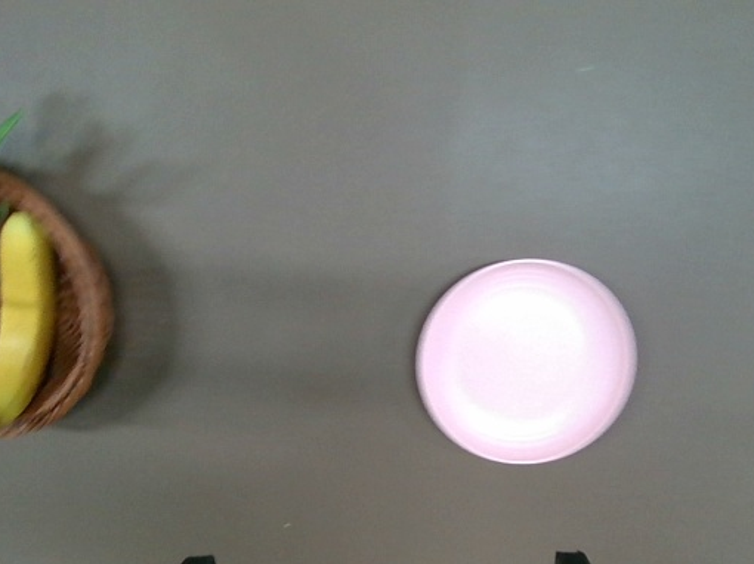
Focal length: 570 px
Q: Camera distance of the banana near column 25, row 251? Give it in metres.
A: Approx. 0.481 metres
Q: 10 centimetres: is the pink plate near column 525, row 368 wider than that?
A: Yes
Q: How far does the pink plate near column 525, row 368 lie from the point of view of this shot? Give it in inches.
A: Approx. 21.6 inches
